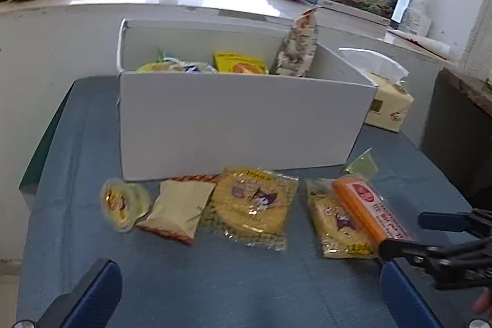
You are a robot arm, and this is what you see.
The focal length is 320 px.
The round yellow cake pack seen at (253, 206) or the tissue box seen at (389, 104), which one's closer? the round yellow cake pack
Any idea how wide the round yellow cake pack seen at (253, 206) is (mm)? 76mm
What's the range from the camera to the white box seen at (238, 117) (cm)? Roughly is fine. 31cm
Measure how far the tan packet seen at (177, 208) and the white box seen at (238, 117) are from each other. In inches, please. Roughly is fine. 4in
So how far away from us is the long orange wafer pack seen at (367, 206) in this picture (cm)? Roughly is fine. 31cm
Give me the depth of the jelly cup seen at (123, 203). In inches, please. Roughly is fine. 10in
